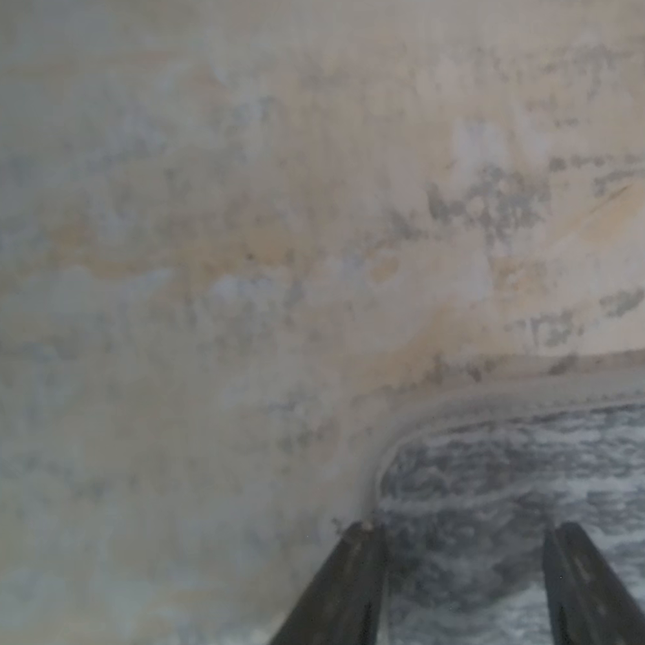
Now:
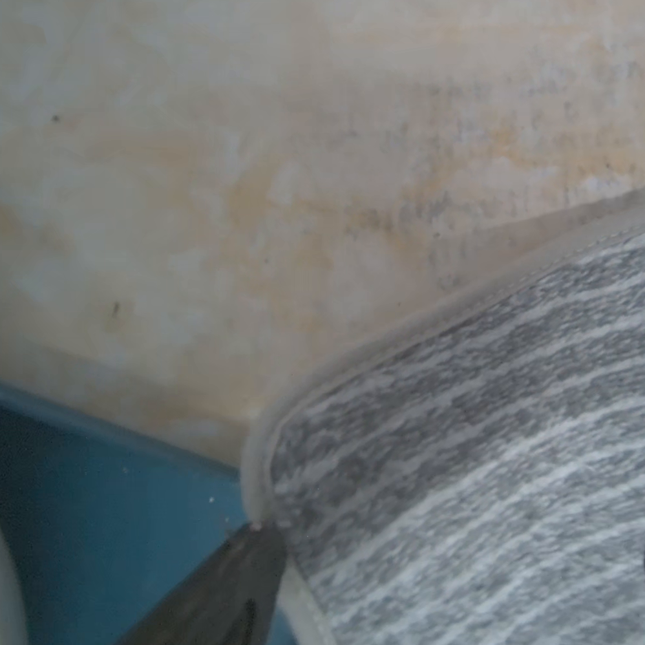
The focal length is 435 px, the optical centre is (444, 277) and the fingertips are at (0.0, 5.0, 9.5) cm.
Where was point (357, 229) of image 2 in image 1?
out of view
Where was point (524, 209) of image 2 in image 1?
[125, 340]
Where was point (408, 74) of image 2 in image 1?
out of view
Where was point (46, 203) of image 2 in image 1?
out of view
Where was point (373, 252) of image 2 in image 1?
out of view
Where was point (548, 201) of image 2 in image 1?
[162, 323]
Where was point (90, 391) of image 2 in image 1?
out of view
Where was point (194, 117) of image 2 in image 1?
out of view
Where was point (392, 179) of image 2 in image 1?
out of view
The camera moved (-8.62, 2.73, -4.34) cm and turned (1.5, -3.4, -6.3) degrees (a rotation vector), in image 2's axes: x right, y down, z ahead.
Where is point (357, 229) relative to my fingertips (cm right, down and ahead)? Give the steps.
In image 1: out of view, so can't triangulate
Estimated depth ≈ 13.3 cm
Right of the camera = (x - centre x) · depth / focal length = (357 - 444) · 13.3 / 435 = -2.7 cm
Down from the camera = (y - centre y) · depth / focal length = (229 - 277) · 13.3 / 435 = -1.5 cm
Offset = (right, down, depth) - fingertips = (-2.7, -1.5, 13.3) - (0.0, 5.0, 9.5) = (-2.7, -6.5, 3.8) cm
Between the fingers? no
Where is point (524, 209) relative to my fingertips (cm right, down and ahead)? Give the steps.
In image 1: (125, 340)
Lens distortion: small
With the camera's turn undone = (125, 340) rotated by (-1.5, 3.4, 6.3) degrees = (157, 316)
Disparity in x = 157 - 524 = -367 px
Pixels from centre = 157 - 444 = -287 px
Depth = (focal length · move right - pixels from centre · move ahead) / disparity = (435 · (-8.62) - (-287) · (-4.34)) / (-367) = (-3749.7 - 1245.58) / (-367) = -4995.28 / (-367) = 13.6 cm
Right of the camera = (x - centre x) · depth / focal length = (524 - 444) · 13.6 / 435 = 2.5 cm
Down from the camera = (y - centre y) · depth / focal length = (209 - 277) · 13.6 / 435 = -2.1 cm
Offset = (right, down, depth) - fingertips = (2.5, -2.1, 13.6) - (0.0, 5.0, 9.5) = (2.5, -7.1, 4.1) cm
Between the fingers? no
